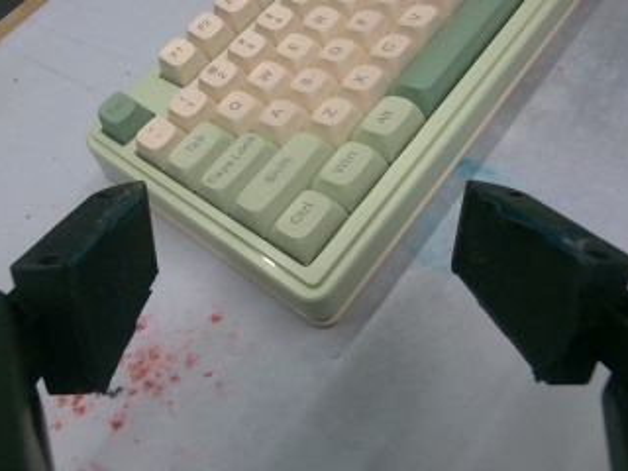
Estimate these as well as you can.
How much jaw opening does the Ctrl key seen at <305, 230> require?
0.9 inches.
